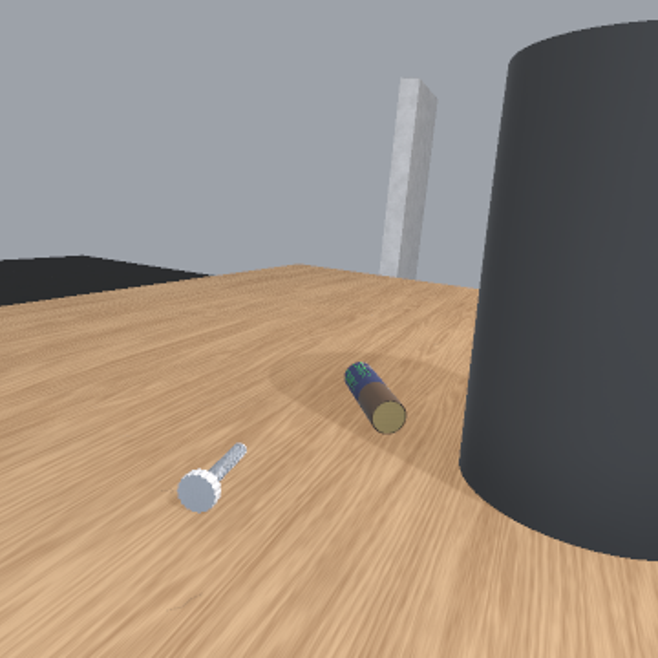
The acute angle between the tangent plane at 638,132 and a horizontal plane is 89°.
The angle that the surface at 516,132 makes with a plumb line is 1°.
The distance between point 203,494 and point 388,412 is 10.8 cm.
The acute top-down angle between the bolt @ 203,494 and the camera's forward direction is 13°.
